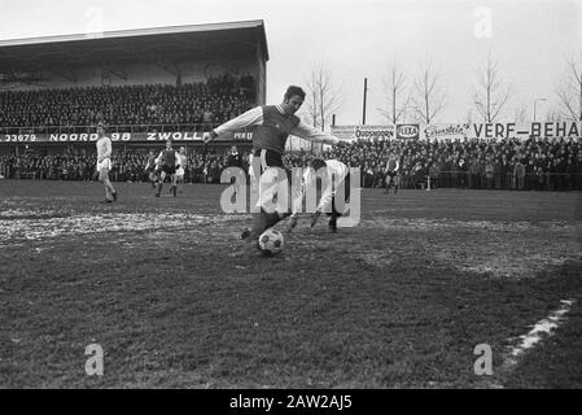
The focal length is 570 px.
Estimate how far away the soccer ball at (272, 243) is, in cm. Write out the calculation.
Edge pixels: (257, 242), (284, 242)
Physical size ≈ 31.1 cm
Size in pixels = 284 − 257 = 27 px
Distance = focal length × physical size / size in pixels = 570 × 31.1 / 27 = 656.6 cm
